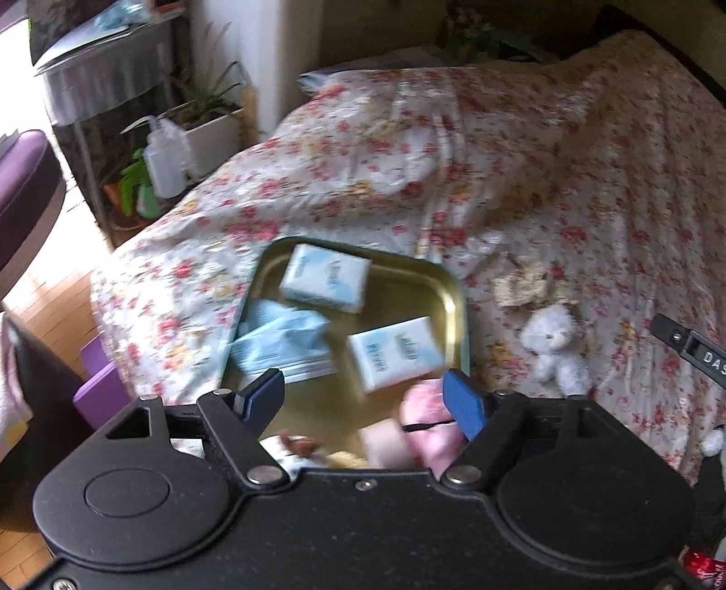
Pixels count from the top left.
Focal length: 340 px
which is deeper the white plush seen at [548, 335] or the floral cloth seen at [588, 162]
The floral cloth.

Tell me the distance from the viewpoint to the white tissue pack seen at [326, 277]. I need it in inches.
Approx. 11.7 in.

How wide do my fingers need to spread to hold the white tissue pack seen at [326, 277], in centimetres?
Approx. 7.1 cm.

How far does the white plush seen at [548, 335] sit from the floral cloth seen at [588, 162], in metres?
Approx. 0.397 m.

